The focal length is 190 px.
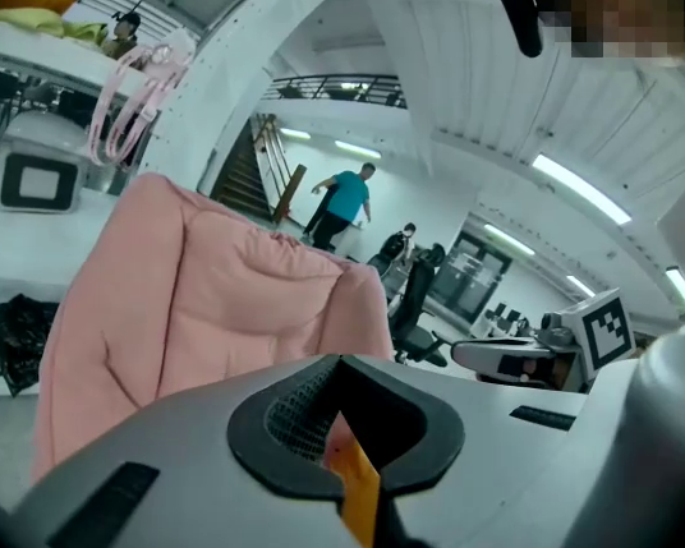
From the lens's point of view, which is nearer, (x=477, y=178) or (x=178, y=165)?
(x=178, y=165)

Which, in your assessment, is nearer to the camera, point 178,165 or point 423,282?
point 178,165

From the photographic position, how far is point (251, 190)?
10.628ft

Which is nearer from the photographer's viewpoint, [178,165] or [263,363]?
[263,363]

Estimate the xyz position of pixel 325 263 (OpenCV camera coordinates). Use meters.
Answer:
(-0.043, -0.025, 0.481)

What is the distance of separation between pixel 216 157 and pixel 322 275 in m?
2.899

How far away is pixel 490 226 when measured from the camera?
11.338 ft

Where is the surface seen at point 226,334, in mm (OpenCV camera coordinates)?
(-236, 127, 355)

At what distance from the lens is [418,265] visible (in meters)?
1.425

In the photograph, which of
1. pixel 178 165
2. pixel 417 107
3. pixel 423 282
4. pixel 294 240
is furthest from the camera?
pixel 417 107

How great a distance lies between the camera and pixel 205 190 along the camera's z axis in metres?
2.251

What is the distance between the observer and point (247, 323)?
0.374m

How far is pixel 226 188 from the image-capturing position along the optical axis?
275.9 cm

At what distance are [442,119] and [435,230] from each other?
6.290ft

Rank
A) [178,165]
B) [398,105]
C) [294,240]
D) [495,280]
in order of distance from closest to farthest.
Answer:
1. [294,240]
2. [178,165]
3. [398,105]
4. [495,280]

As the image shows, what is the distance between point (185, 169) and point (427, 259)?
1520 millimetres

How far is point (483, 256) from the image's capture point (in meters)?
4.243

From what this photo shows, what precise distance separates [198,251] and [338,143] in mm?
4632

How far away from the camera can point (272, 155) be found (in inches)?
144.88

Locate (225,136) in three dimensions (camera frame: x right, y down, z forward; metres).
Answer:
(-1.631, -1.922, 2.065)

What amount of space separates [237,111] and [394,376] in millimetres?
3337

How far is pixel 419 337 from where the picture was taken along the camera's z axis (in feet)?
4.622

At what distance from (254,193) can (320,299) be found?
3.611 metres
